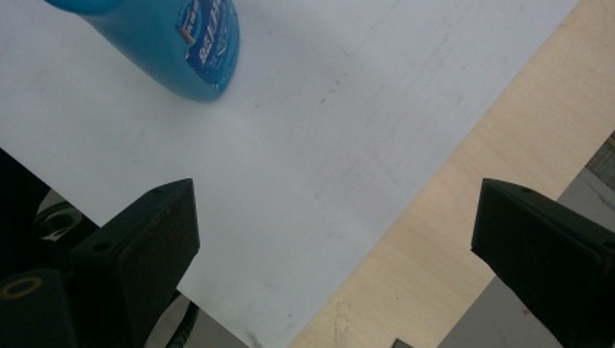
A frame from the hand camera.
What's the length of the vector from the spot at pixel (105,315) to the bottle seen at (174,44)?
Options: 23 cm | 60 cm | 14 cm | 37 cm
Answer:
14 cm
Which object, the bottle seen at (174,44) or the spot at pixel (105,315), has more distance to the camera?
Options: the spot at pixel (105,315) | the bottle seen at (174,44)
Answer:
the bottle seen at (174,44)
Say the depth of the spot at pixel (543,41).
Options: 20 cm | 40 cm | 28 cm
Answer:
28 cm
The spot at pixel (428,157) — depth?
Options: 28 cm | 42 cm | 19 cm | 64 cm
Answer:
28 cm
What distance separates the spot at pixel (522,292) from the camera?
Options: 16 cm | 8 cm
Answer:
8 cm
How far is the spot at pixel (219,122) from me, looking through this camera?
Options: 27 cm | 46 cm
Answer:
27 cm
From where the camera stands, is the spot at pixel (164,228) or the spot at pixel (238,253) closer?
Options: the spot at pixel (238,253) | the spot at pixel (164,228)
Answer:
the spot at pixel (164,228)
Next, the distance between the spot at pixel (428,157) and the spot at pixel (238,253).
Options: 19 cm | 31 cm
Answer:
19 cm
